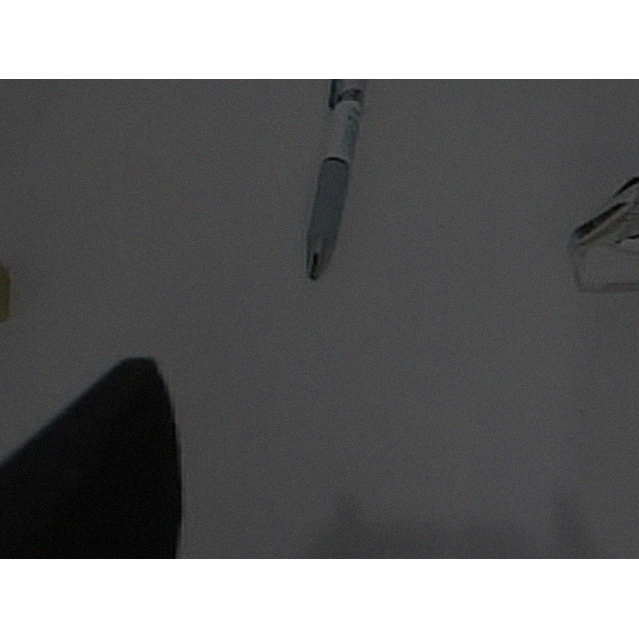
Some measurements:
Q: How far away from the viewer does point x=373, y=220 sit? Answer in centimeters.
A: Along the camera's viewing axis, point x=373, y=220 is 42 centimetres out.
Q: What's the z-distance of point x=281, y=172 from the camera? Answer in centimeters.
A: The depth of point x=281, y=172 is 43 centimetres.
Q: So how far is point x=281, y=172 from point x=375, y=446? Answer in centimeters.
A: The actual distance between point x=281, y=172 and point x=375, y=446 is close to 13 centimetres.
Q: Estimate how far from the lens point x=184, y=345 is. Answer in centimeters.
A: In camera coordinates, point x=184, y=345 has a depth of 40 centimetres.
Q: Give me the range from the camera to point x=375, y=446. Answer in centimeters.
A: Seen from the camera, point x=375, y=446 lies at a depth of 37 centimetres.
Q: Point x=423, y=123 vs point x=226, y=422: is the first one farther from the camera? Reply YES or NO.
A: YES
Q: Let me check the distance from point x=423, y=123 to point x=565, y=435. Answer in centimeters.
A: Taking depth into account, point x=423, y=123 and point x=565, y=435 are 15 centimetres apart.
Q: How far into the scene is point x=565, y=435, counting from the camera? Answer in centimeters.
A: Point x=565, y=435 sits 36 centimetres from the camera.
